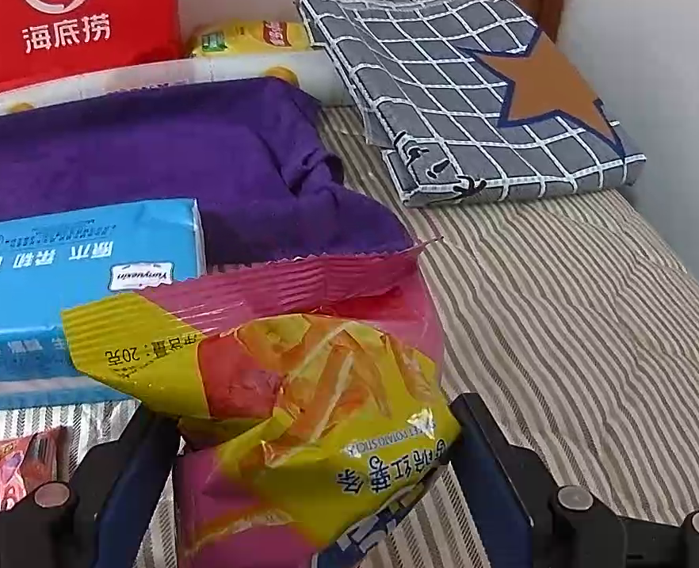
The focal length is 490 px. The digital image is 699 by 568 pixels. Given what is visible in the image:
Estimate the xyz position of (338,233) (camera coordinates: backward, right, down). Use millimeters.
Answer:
(-290, -7, -30)

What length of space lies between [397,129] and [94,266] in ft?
0.749

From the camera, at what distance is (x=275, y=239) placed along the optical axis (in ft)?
0.917

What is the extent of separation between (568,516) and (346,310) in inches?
2.83

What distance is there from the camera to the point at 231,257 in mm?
279

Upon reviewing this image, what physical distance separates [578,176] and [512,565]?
1.219ft

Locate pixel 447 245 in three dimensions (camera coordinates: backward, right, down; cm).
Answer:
(-31.8, 6.5, -2.5)

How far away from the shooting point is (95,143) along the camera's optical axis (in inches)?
14.42

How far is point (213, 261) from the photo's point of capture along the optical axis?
0.909ft

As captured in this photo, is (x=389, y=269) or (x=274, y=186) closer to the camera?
(x=389, y=269)

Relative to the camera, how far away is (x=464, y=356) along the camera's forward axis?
0.252 m

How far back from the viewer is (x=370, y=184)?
363 mm

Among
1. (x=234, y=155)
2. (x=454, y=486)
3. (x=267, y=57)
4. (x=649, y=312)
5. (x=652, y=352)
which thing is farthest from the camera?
(x=267, y=57)

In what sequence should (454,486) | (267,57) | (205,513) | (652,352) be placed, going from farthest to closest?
(267,57) > (652,352) > (454,486) > (205,513)

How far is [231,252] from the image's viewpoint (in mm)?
277

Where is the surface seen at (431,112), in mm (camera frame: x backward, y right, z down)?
(-371, 67, -137)

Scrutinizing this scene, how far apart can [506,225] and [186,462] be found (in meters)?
0.302

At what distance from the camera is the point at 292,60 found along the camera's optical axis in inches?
16.73

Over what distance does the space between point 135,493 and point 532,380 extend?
0.700ft

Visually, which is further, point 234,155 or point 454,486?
point 234,155

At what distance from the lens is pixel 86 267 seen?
18.8 cm

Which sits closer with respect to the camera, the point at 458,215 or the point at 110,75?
the point at 458,215

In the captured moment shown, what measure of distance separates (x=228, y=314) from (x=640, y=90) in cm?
56.4
